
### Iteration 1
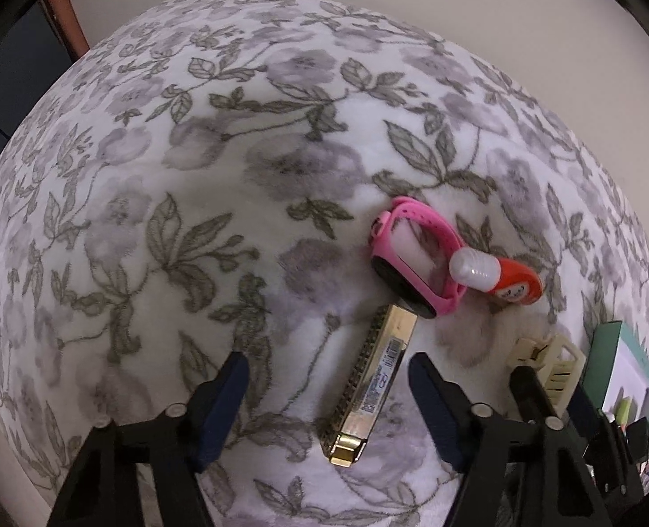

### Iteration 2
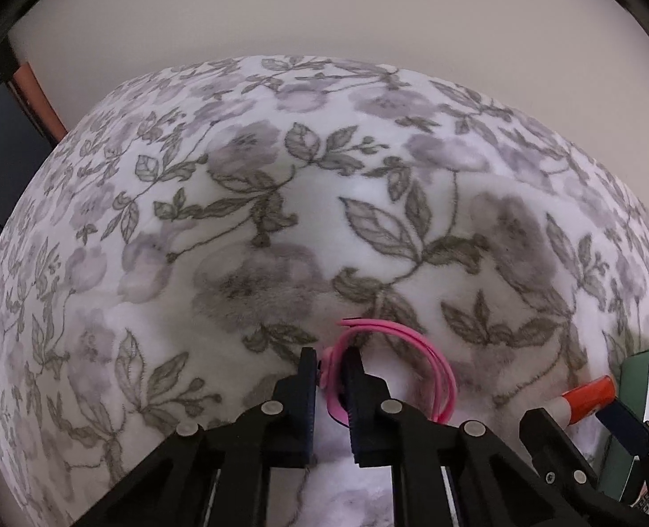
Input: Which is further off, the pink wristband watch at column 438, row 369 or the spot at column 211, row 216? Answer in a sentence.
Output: Of the pink wristband watch at column 438, row 369 and the spot at column 211, row 216, the one sitting further away is the spot at column 211, row 216.
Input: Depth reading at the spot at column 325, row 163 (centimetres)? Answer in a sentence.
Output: The depth of the spot at column 325, row 163 is 18.0 centimeters.
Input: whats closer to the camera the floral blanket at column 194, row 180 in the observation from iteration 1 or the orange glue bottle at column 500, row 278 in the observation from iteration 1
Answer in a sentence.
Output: Between the floral blanket at column 194, row 180 in the observation from iteration 1 and the orange glue bottle at column 500, row 278 in the observation from iteration 1, the lens is nearest to the orange glue bottle.
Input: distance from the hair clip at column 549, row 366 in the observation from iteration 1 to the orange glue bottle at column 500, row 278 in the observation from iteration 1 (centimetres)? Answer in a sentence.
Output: The vector from the hair clip at column 549, row 366 in the observation from iteration 1 to the orange glue bottle at column 500, row 278 in the observation from iteration 1 has a length of 7.2 centimeters.
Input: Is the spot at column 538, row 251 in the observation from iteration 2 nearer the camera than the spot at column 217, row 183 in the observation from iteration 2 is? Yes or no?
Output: Yes
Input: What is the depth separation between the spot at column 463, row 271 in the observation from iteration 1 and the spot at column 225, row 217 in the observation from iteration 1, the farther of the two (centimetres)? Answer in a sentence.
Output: Relative to the camera, the spot at column 225, row 217 in the observation from iteration 1 is deeper than the spot at column 463, row 271 in the observation from iteration 1 by 3.4 centimeters.
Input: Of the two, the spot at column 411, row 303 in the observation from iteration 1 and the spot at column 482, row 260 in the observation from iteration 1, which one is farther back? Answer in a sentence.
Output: Comparing the spot at column 482, row 260 in the observation from iteration 1 and the spot at column 411, row 303 in the observation from iteration 1, the more distant object is the spot at column 411, row 303 in the observation from iteration 1.
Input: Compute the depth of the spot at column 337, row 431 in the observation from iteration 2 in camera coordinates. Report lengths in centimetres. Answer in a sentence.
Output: Looking through the camera, the spot at column 337, row 431 in the observation from iteration 2 is about 10.9 centimeters away.
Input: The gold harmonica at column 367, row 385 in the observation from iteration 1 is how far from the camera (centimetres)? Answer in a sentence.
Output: The gold harmonica at column 367, row 385 in the observation from iteration 1 sits 11.2 centimeters from the camera.
